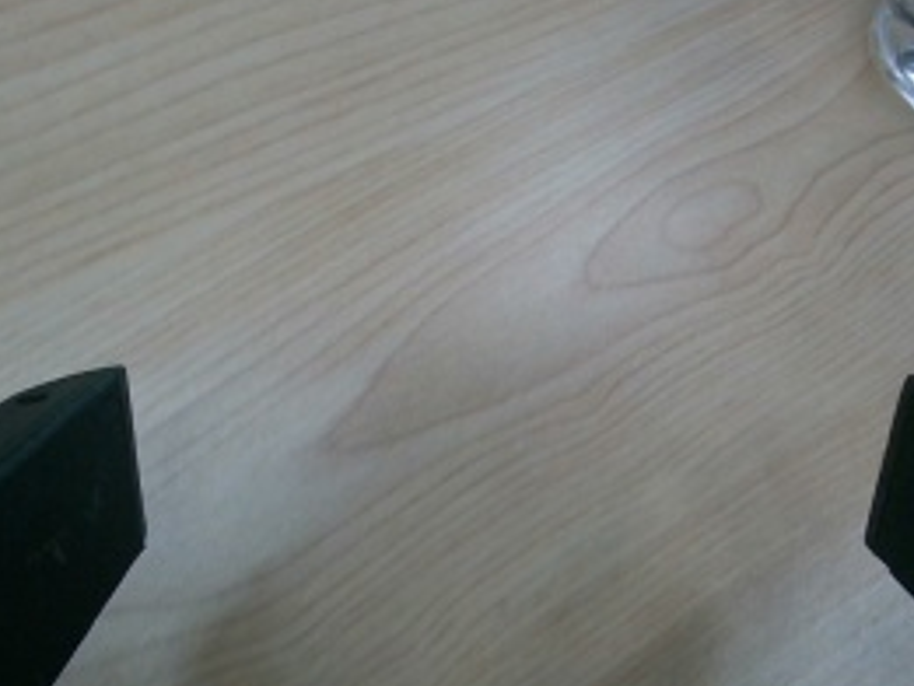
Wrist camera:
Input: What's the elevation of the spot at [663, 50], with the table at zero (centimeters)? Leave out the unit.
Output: 0.0
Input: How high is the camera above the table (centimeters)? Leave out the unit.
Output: 11.7
